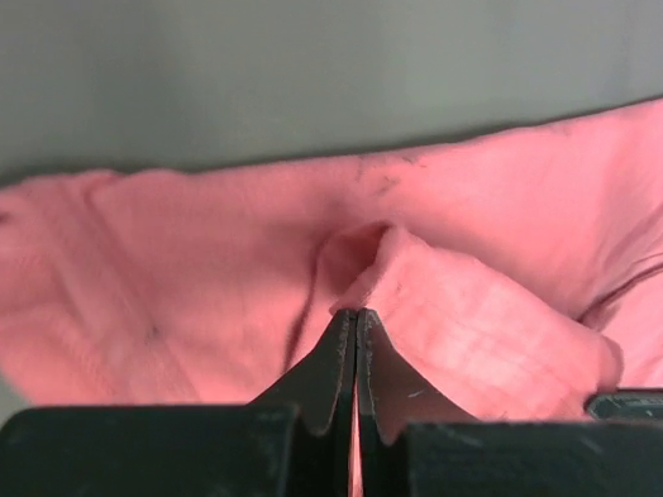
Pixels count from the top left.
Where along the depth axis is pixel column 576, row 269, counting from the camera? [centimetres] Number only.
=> 27.9
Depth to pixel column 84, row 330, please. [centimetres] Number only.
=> 13.8
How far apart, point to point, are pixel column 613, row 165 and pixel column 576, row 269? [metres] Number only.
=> 0.062
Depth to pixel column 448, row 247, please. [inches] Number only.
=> 8.3
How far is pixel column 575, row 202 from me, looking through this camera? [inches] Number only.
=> 10.2
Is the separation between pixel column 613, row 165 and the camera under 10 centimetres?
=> No.
